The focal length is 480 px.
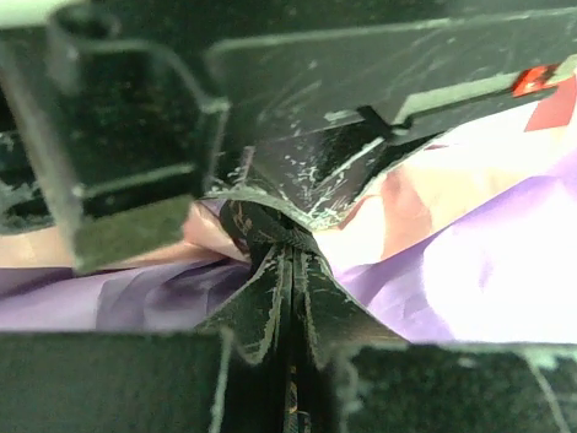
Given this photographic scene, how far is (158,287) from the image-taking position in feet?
0.46

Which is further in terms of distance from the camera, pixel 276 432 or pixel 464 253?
pixel 464 253

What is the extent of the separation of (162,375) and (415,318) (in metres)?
0.14

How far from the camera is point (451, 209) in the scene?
156 millimetres

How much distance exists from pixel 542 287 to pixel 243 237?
0.330 feet

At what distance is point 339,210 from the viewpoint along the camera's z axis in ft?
0.48

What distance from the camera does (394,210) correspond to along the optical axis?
0.16 metres

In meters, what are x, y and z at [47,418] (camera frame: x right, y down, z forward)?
(-0.015, 0.013, 0.032)

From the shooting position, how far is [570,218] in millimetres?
160

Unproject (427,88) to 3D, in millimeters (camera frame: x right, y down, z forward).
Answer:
(18, -17, 61)

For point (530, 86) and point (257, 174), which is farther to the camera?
point (257, 174)

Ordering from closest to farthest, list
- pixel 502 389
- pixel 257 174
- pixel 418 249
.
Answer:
pixel 502 389, pixel 257 174, pixel 418 249

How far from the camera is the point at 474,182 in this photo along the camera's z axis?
153mm

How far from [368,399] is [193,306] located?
0.390 ft

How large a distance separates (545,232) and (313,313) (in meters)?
0.11

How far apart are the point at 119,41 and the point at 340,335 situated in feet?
0.19

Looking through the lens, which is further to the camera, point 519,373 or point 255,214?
point 255,214

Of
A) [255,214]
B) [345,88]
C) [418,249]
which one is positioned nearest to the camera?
[345,88]

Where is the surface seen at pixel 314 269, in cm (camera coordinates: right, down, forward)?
(0.6, 1.2, 11.6)

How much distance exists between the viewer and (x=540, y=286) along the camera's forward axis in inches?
6.28

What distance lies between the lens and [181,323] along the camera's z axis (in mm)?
142

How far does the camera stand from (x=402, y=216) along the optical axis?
161 millimetres

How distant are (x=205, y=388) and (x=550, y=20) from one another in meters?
0.06
